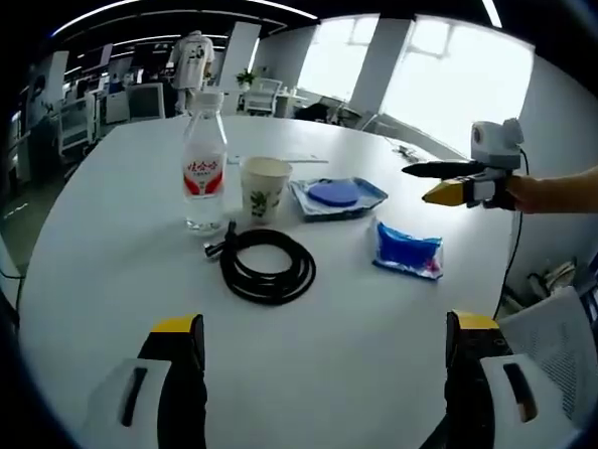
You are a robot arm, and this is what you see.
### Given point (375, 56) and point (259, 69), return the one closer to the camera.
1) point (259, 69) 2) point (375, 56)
2) point (375, 56)

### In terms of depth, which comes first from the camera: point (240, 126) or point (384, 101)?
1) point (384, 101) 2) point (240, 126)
2) point (240, 126)

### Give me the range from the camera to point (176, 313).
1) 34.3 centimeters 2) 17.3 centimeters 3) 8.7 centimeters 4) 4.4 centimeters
2) 17.3 centimeters

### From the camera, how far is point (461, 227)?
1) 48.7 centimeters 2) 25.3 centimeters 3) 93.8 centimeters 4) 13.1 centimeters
1) 48.7 centimeters

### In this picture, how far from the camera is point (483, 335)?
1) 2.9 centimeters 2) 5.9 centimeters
2) 5.9 centimeters

